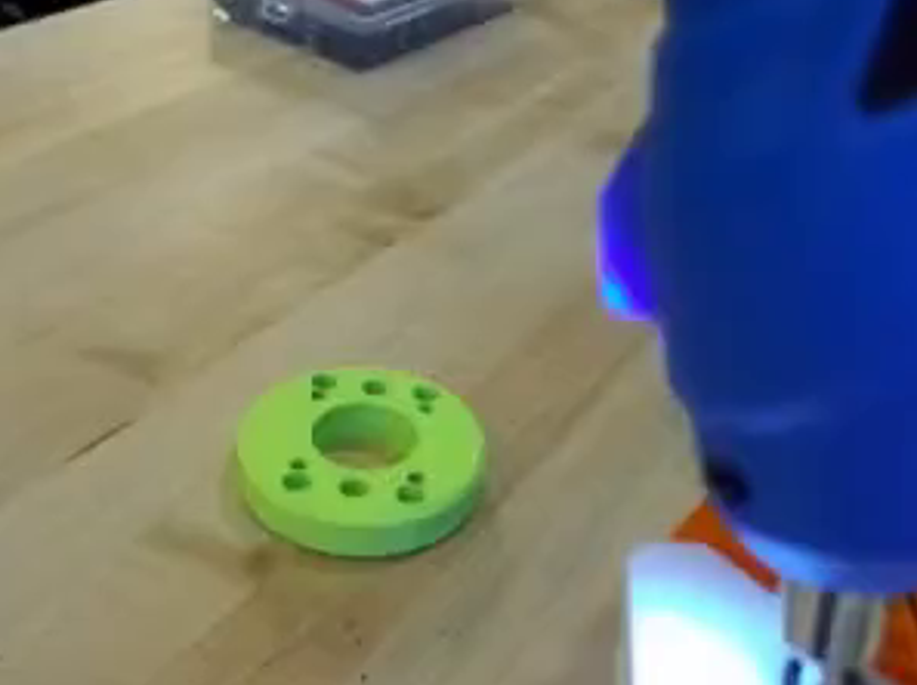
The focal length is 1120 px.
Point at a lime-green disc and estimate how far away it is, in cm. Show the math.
Location: (359, 448)
Endpoints: (239, 462), (483, 462)
Size in pixels = 483 - 239 = 244 px
Physical size ~ 8.3 cm
Distance from the camera = focal length * physical size / size in pixels = 1120 * 8.3 / 244 = 38.1 cm
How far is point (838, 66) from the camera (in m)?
0.097
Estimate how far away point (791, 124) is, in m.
0.100
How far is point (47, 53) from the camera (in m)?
0.659
